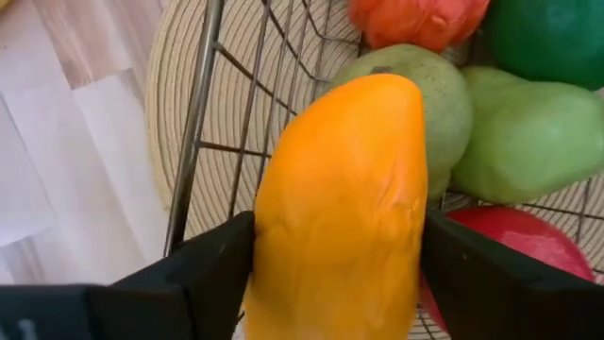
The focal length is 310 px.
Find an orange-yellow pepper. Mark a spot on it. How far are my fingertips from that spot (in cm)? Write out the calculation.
Where the fingertips would meet: pixel (333, 223), depth ≈ 10.9 cm
Orange-yellow pepper: pixel (342, 205), depth ≈ 8.5 cm
Forward = object depth − fingertip depth = 8.5 − 10.9 = -2.4 cm
Right of the fingertips ≈ 0.0 cm
Down from the fingertips ≈ -0.9 cm
Total distance = √(forward² + right² + down²) = √((-2.4)² + 0.0² + (-0.9)²) = 2.6 cm
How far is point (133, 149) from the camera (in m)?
0.21
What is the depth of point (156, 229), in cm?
21.1
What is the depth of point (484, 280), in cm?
6.9
